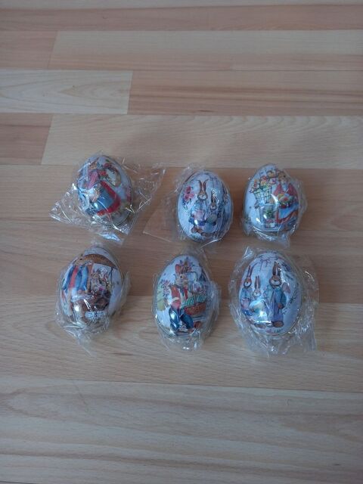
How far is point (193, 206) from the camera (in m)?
0.278
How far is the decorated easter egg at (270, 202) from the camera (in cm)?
30.3
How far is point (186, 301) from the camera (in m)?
0.246
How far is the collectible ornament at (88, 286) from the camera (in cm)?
27.6
